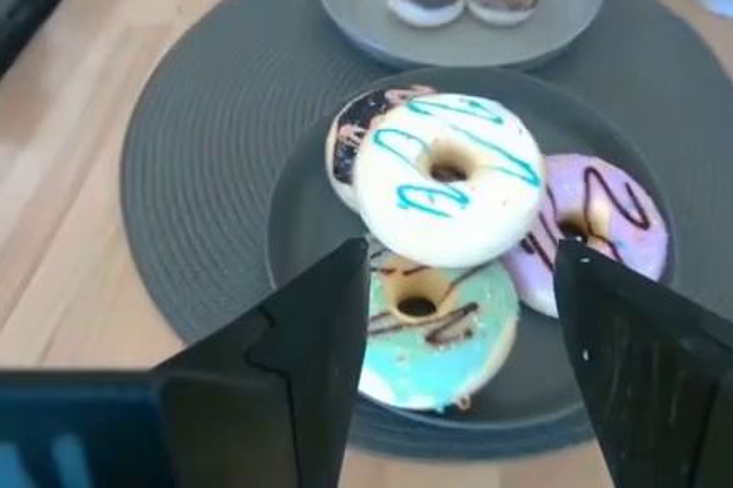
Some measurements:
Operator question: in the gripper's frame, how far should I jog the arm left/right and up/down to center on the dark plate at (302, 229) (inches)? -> Aligning the claw with the dark plate at (302, 229) in the tool frame takes 2.6 inches to the left and 2.3 inches down.
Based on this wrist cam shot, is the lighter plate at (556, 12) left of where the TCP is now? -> No.
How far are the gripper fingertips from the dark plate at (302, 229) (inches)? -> That's about 6.8 inches.
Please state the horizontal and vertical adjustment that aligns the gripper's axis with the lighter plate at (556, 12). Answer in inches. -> It's 3.5 inches to the right and 1.6 inches up.
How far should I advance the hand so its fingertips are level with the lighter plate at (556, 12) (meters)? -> About 0.291 meters along the axis.
